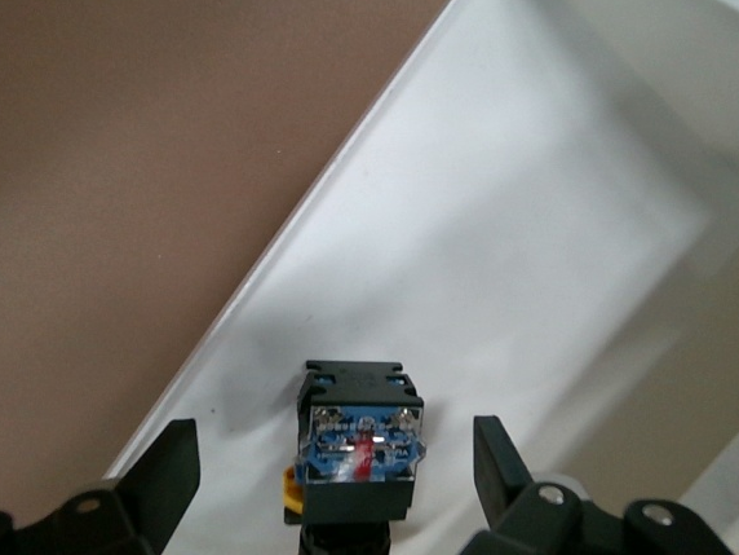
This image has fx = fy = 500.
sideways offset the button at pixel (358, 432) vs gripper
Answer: right 8 mm
